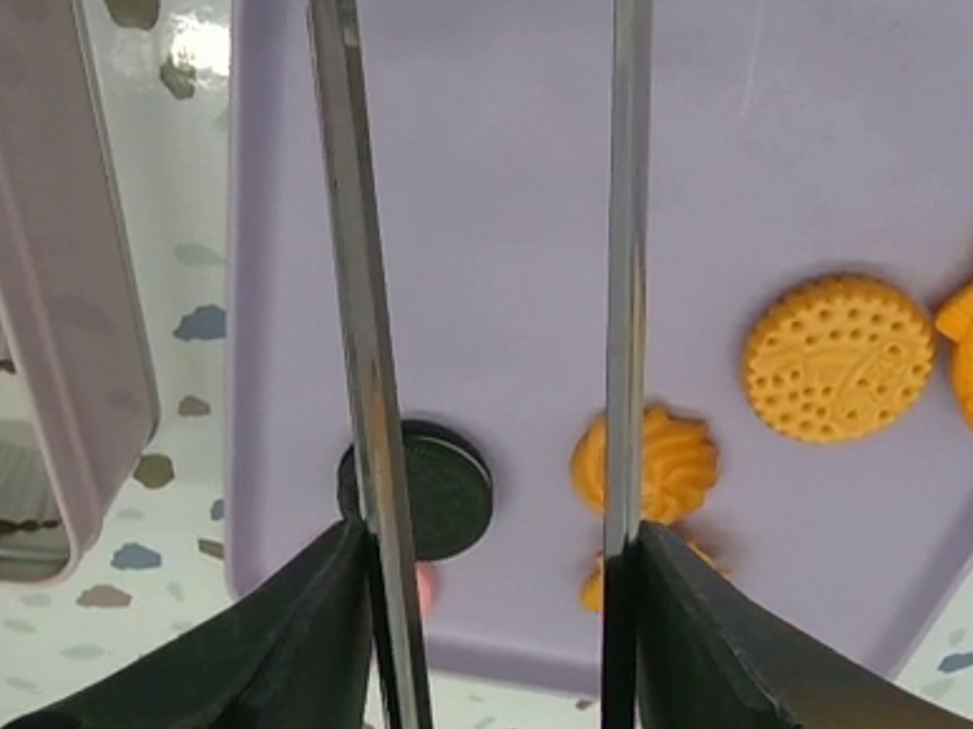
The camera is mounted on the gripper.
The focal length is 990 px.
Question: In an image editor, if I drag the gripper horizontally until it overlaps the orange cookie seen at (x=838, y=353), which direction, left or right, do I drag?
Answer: Right.

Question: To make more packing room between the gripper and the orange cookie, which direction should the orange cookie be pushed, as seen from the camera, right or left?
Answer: Right.

